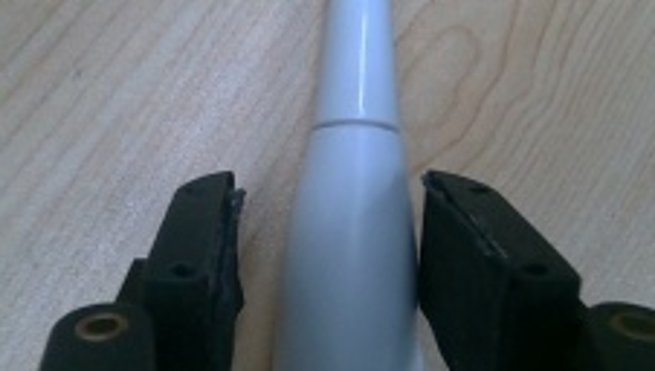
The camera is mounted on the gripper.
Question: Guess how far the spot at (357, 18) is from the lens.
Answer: about 0.100 m

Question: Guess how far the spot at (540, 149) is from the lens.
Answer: about 0.133 m

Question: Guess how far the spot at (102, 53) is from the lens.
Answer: about 0.122 m

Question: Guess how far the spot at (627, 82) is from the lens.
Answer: about 0.138 m

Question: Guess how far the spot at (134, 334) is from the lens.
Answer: about 0.067 m

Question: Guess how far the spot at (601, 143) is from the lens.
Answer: about 0.135 m

